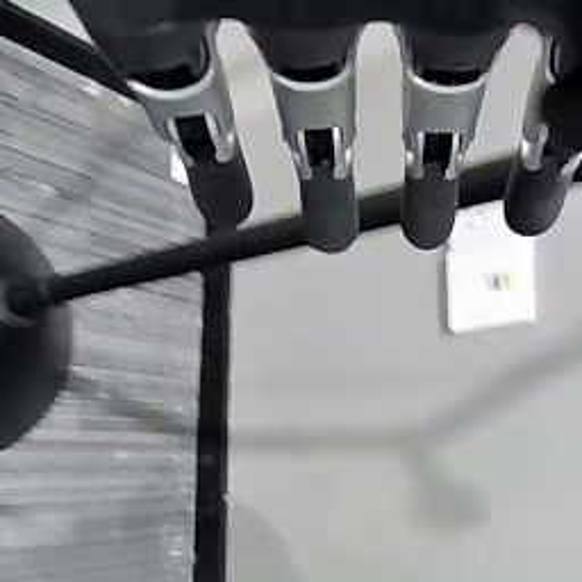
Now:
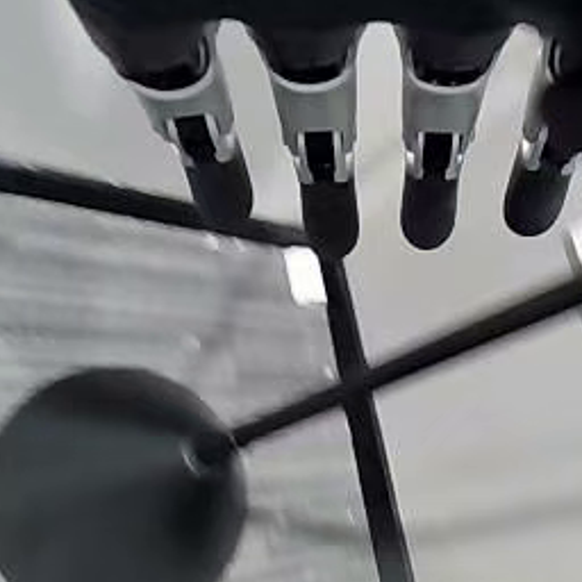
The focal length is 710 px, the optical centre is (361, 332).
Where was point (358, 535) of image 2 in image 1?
[184, 427]
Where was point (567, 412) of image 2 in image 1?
[404, 349]
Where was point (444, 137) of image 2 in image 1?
on the gripper
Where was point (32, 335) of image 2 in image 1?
out of view
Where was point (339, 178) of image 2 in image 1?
on the gripper
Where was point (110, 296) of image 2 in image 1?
out of view
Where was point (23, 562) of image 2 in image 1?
out of view
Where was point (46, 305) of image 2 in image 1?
out of view
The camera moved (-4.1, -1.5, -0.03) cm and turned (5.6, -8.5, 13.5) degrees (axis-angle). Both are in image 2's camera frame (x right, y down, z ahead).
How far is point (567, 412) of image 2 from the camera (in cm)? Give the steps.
In image 1: (404, 349)
Lens distortion: small
Without the rotation = (404, 349) rotated by (-5.6, 8.5, -13.5) degrees = (522, 396)
Disparity in x = 522 - 567 = -45 px
Pixels from centre = 522 - 361 = 161 px
Depth = (focal length · move right - pixels from centre · move ahead) / disparity = (710 · (-4.1) - 161 · (-0.03)) / (-45) = (-2911 - (-4.83)) / (-45) = -2906.17 / (-45) = 64.6 cm
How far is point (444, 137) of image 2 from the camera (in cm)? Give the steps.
In image 1: it moves with the camera, so can't triangulate
Estimated depth ≈ 15.6 cm
